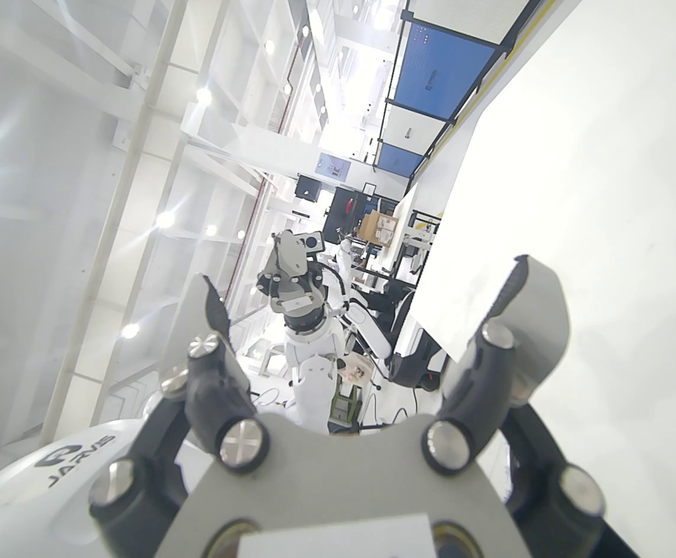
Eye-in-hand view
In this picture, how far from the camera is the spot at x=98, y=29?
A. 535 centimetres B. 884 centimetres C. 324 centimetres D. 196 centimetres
C.
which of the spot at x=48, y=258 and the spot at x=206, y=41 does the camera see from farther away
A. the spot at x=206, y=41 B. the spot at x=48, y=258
A.
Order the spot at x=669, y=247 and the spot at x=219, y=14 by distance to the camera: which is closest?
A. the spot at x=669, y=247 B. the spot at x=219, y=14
A.
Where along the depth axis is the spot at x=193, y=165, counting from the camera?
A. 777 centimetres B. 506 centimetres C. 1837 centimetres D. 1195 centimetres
B.
